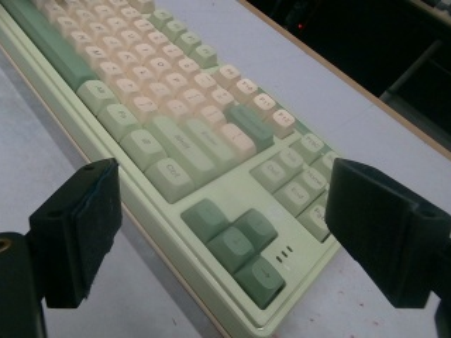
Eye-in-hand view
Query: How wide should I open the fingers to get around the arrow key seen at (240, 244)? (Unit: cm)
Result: 1.6 cm.
